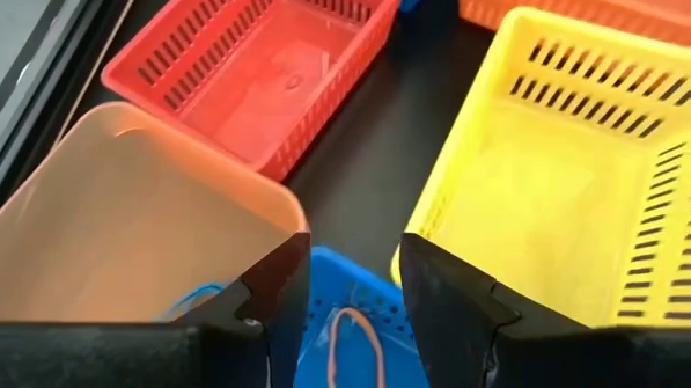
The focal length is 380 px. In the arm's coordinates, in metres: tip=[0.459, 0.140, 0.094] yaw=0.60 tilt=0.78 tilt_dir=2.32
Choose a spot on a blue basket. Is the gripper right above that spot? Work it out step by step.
Blue basket: at (345, 285)
Spot straight below the gripper: (364, 274)
Offset right in the picture ≈ -0.010 m
Offset up in the picture ≈ -0.002 m
Picture right, in the arm's axes = (cos(yaw), sin(yaw)) = (cos(0.60), sin(0.60)) = (0.825, 0.565)
Picture up, in the arm's axes = (-sin(yaw), cos(yaw)) = (-0.565, 0.825)
Move = offset right × picture right + offset up × picture up = -0.010 × (0.825, 0.565) + (-0.002) × (-0.565, 0.825) = (-0.007, -0.007) m
New position = tip + move = (0.459, 0.140) + (-0.007, -0.007) = (0.452, 0.133) m
Length of the move = √((-0.007)² + (-0.007)²) = 0.010 m
Lined up (within 0.02 m)? 0.010 < 0.02, so yes
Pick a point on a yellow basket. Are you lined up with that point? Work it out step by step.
Yellow basket: at (556, 200)
Spot straight below the gripper: (364, 274)
Offset right in the picture ≈ 0.103 m
Offset up in the picture ≈ 0.046 m
Picture right, in the arm's axes = (cos(yaw), sin(yaw)) = (cos(0.60), sin(0.60)) = (0.825, 0.565)
Picture up, in the arm's axes = (-sin(yaw), cos(yaw)) = (-0.565, 0.825)
Move = offset right × picture right + offset up × picture up = 0.103 × (0.825, 0.565) + 0.046 × (-0.565, 0.825) = (0.059, 0.096) m
New position = tip + move = (0.459, 0.140) + (0.059, 0.096) = (0.518, 0.236) m
Length of the move = √(0.059² + 0.096²) = 0.113 m
Lined up (within 0.02 m)? 0.113 ≥ 0.02, so no
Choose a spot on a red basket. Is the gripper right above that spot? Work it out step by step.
Red basket: at (242, 65)
Spot straight below the gripper: (364, 274)
Offset right in the picture ≈ -0.081 m
Offset up in the picture ≈ 0.153 m
Picture right, in the arm's axes = (cos(yaw), sin(yaw)) = (cos(0.60), sin(0.60)) = (0.825, 0.565)
Picture up, in the arm's axes = (-sin(yaw), cos(yaw)) = (-0.565, 0.825)
Move = offset right × picture right + offset up × picture up = -0.081 × (0.825, 0.565) + 0.153 × (-0.565, 0.825) = (-0.153, 0.080) m
New position = tip + move = (0.459, 0.140) + (-0.153, 0.080) = (0.306, 0.220) m
Length of the move = √((-0.153)² + 0.080²) = 0.173 m
Lined up (within 0.02 m)? 0.173 ≥ 0.02, so no
